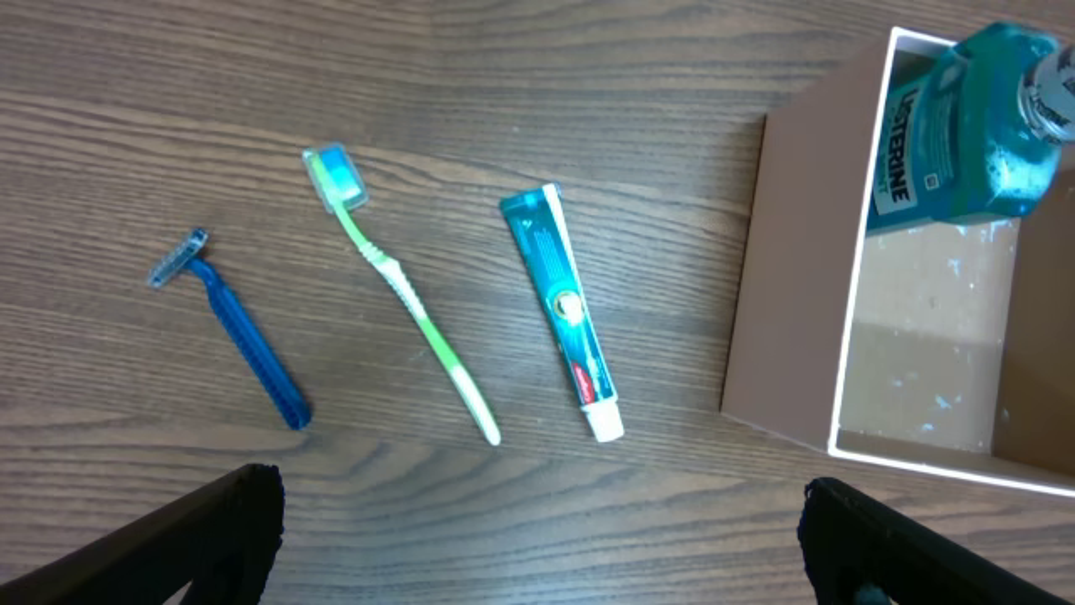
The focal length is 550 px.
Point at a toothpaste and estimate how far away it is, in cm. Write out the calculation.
Location: (531, 209)
Endpoints: (527, 191), (598, 440)
Span in pixels = sqrt((598 - 527)^2 + (440 - 191)^2) = 259 px
Physical span: about 14.3 cm
Distance from the camera = focal length * physical span / span in pixels = 550 * 14.3 / 259 = 30.4 cm
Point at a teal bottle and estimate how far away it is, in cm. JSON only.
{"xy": [980, 118], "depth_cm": 20.2}
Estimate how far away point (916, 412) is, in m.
0.34
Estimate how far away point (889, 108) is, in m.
0.25
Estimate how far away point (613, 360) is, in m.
0.32
